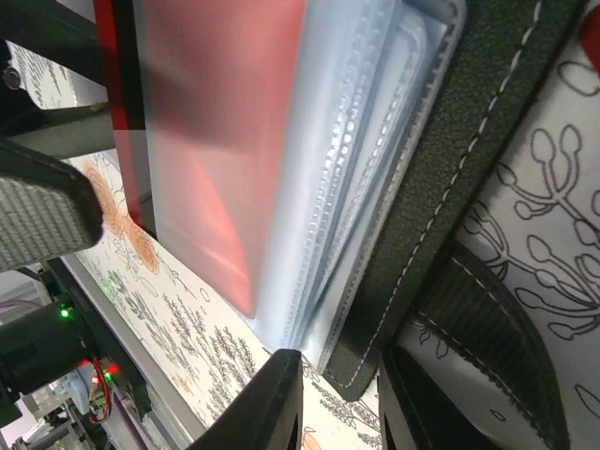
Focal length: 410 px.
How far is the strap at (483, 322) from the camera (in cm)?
6.6
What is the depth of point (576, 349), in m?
0.063
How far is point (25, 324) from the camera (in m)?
0.333
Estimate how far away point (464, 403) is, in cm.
8.4
